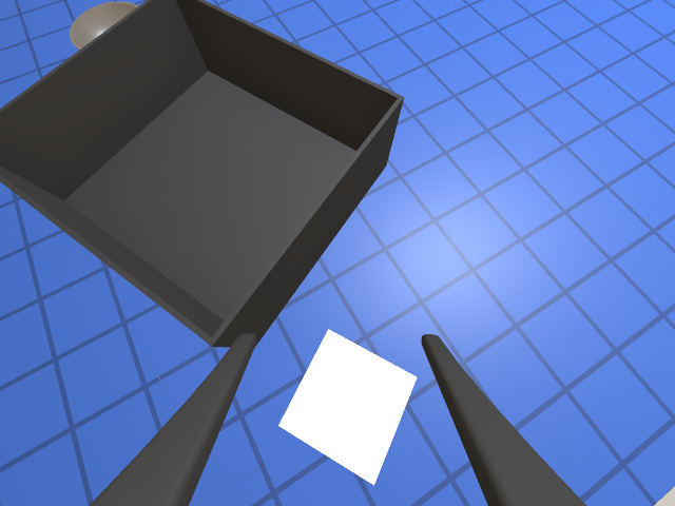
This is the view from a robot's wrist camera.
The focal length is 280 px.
**Question:** How long would a straight line from the tile seen at column 349, row 405 to the bin seen at column 199, row 159 be?
**Answer:** 27.3 cm

**Question:** At what distance from the camera does the tile seen at column 349, row 405 appear?
**Answer:** 21.8 cm

**Question:** I want the depth gap: how far behind the spot at column 115, row 178 is the spot at column 583, row 5?
**Answer:** 8.9 cm

**Question:** What's the distance from my viewpoint to the bin seen at column 199, row 159?
**Answer:** 29.4 cm

